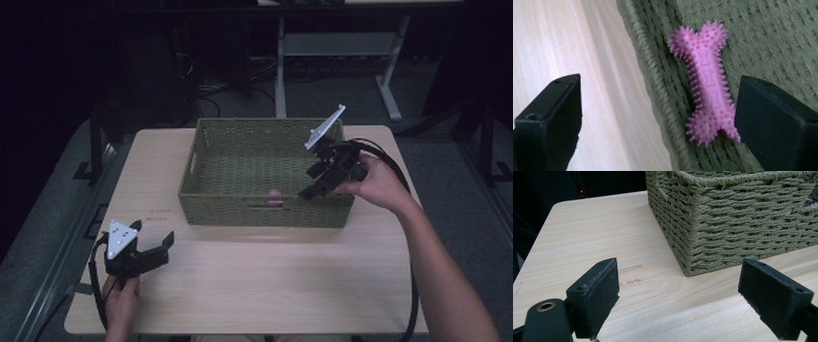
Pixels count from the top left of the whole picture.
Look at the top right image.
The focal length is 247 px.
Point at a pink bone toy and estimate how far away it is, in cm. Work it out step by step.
Position in the image: (709, 82)
Edge pixels: (696, 31), (714, 139)
Span in pixels = sqrt((714 - 696)^2 + (139 - 31)^2) = 109 px
Actual span ≈ 10.2 cm
Distance = focal length * actual span / span in pixels = 247 * 10.2 / 109 = 23.1 cm
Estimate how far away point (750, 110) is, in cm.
9.1
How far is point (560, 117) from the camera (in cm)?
7.8
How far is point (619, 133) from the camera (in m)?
0.257
